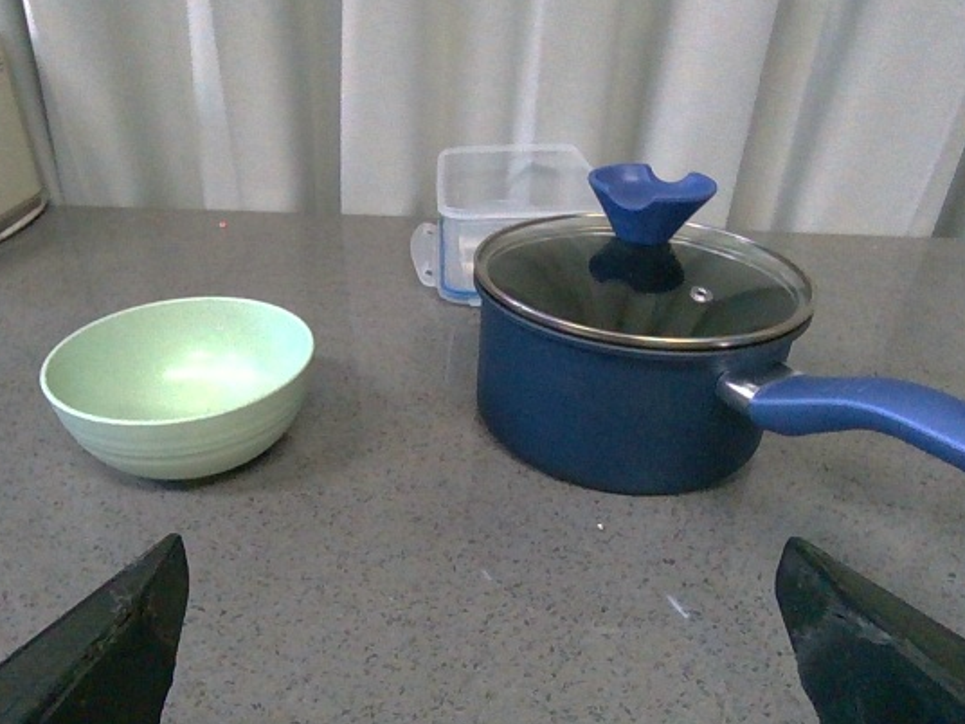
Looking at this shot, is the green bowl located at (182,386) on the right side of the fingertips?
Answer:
nope
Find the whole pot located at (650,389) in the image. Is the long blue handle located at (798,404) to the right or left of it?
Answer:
right
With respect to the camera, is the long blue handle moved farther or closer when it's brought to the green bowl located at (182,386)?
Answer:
farther
